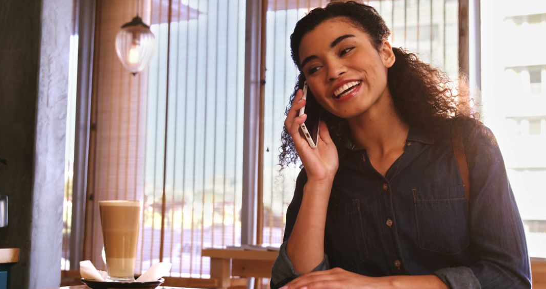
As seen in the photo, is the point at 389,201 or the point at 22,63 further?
the point at 22,63

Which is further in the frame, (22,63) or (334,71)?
(22,63)

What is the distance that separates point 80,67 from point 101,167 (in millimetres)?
1034

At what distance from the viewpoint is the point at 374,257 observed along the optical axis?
1411 mm

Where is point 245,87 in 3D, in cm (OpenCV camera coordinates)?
(-24, -50, 489)

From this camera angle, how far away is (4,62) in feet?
9.91

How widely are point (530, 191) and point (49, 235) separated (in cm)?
322

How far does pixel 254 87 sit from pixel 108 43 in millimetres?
1765

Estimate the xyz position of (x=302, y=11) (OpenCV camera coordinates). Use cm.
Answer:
(25, -113, 472)

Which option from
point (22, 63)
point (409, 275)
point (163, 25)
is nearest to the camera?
point (409, 275)

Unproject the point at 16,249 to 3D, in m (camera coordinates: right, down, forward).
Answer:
(-1.27, 0.52, 2.75)

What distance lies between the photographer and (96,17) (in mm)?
5728

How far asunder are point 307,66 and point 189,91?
147 inches

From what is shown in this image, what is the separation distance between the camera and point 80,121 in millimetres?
5643

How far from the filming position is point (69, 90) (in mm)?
5654

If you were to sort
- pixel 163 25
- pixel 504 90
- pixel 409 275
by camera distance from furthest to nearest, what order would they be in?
1. pixel 163 25
2. pixel 504 90
3. pixel 409 275

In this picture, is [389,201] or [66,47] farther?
[66,47]

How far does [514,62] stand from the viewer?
4.12 m

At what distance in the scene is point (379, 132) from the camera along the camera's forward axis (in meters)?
1.52

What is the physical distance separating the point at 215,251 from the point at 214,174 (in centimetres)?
130

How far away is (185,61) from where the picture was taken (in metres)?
5.18

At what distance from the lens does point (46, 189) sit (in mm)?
3026

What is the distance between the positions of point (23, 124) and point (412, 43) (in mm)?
2867
